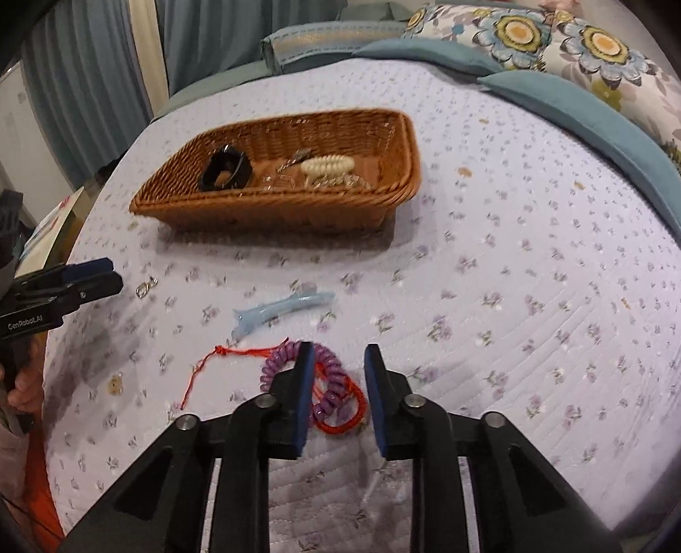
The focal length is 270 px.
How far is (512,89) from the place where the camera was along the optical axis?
42.2 cm

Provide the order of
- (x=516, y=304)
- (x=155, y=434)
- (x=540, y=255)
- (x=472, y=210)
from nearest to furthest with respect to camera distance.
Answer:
(x=155, y=434) → (x=516, y=304) → (x=540, y=255) → (x=472, y=210)

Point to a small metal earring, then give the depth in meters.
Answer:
(146,289), 0.210 meters

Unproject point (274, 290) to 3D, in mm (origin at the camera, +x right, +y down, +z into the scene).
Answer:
(-51, 11, 200)

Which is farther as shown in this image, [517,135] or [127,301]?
[517,135]

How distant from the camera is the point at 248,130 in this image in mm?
304

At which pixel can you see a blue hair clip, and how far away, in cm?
(282, 309), 18.8 cm

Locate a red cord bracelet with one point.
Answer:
(336, 388)

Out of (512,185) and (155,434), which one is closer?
(155,434)

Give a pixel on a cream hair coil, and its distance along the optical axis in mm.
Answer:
(327, 165), 239 mm

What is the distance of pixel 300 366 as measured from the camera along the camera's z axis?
3.84 inches

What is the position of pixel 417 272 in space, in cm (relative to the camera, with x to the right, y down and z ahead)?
(5.7, -0.3, 19.3)

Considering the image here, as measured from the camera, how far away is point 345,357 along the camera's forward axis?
0.523 feet

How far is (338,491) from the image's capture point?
0.106 metres

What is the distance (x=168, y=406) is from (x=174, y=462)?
0.426 feet

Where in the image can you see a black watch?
[226,172]

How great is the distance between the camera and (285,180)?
0.862ft

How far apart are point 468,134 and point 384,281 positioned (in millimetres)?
367

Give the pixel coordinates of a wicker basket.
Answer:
(396, 125)

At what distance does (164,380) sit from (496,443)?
20.1 cm

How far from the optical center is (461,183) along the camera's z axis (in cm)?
26.1

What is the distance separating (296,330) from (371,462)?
0.099 meters

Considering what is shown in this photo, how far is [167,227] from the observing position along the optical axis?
0.870 feet
